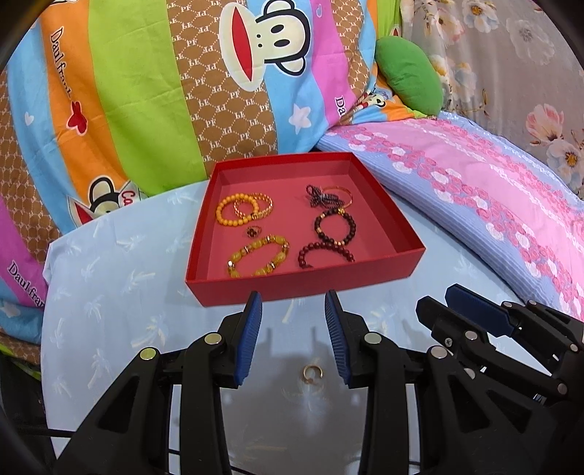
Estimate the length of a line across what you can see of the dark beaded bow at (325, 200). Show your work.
True size ≈ 5.4 cm
Opposite edges: (308, 195), (342, 205)
Size in pixels = √((342 − 308)² + (205 − 195)²) = 35 px
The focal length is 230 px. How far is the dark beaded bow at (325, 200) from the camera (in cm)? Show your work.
Depth = focal length × true size / size in pixels = 230 × 5.4 / 35 = 35.5 cm
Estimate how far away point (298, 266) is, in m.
0.257
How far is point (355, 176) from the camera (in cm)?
37.3
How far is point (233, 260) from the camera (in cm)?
25.8
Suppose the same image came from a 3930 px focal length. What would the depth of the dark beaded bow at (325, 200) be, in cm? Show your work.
Depth = focal length × true size / size in pixels = 3930 × 5.4 / 35 = 606.3 cm
